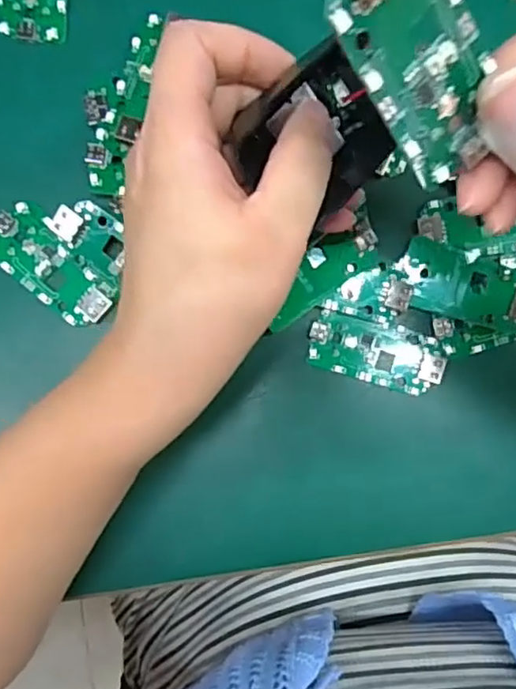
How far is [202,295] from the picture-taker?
0.188m

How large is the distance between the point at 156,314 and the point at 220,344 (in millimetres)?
23

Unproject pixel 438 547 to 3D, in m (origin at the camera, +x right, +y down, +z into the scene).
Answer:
(0.108, 0.121, 0.344)

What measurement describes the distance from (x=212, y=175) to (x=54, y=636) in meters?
1.035

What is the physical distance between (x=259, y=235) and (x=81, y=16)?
0.589 ft

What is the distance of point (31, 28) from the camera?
0.297 m

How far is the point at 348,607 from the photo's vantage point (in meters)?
0.308

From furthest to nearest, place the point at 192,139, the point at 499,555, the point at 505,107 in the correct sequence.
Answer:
the point at 499,555 → the point at 192,139 → the point at 505,107

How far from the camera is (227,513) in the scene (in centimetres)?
29.7

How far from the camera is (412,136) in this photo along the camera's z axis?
15.9 centimetres

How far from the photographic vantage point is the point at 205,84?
19.9cm

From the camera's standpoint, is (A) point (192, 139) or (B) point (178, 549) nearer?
(A) point (192, 139)

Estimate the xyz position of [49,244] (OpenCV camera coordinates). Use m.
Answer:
(-0.094, -0.045, 0.291)

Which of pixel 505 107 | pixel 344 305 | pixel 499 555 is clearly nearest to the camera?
pixel 505 107

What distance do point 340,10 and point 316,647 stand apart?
0.728ft

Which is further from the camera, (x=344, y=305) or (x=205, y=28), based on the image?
(x=344, y=305)

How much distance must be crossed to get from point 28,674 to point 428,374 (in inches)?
38.37

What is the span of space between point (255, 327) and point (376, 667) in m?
0.150

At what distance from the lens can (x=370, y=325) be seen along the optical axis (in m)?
0.280

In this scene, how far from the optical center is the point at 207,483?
293 mm

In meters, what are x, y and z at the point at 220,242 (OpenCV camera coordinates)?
(-0.011, -0.030, 0.186)

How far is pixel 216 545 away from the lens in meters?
0.295
